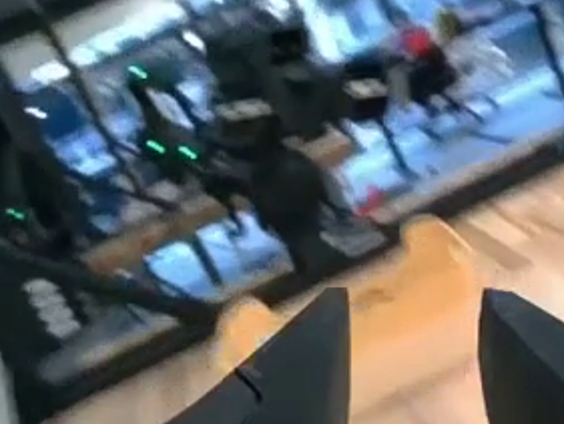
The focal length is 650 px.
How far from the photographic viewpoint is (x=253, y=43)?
24.28 inches

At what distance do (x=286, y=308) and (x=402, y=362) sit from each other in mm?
301

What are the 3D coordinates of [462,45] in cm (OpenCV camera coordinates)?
(117.9, -108.6, 416.1)

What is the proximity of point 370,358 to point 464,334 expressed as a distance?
0.07 m

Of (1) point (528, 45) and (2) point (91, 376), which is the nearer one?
(2) point (91, 376)

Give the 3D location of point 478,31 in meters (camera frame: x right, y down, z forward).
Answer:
(1.281, -1.176, 4.141)

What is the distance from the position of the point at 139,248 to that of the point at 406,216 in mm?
914

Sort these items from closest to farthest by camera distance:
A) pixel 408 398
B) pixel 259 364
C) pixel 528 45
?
pixel 259 364
pixel 408 398
pixel 528 45

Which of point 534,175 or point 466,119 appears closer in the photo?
point 534,175

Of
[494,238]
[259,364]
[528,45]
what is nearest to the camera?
[259,364]

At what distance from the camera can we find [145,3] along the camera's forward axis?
4.10 meters

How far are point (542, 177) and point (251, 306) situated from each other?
412mm

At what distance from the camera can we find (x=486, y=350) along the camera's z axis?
3.87 inches

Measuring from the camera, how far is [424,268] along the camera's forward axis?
1.869 feet

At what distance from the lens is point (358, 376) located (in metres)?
0.46

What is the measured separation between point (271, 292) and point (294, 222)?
84 mm

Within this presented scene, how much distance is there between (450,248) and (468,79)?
3936mm

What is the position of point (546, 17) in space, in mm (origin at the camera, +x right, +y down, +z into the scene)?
(1731, -1276, 4102)

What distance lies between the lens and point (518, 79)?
4.20 m

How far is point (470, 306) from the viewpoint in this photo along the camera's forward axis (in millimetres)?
445

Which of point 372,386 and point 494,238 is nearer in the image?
point 372,386

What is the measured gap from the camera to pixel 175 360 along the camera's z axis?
0.75 m

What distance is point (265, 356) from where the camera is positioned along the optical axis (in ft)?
0.26
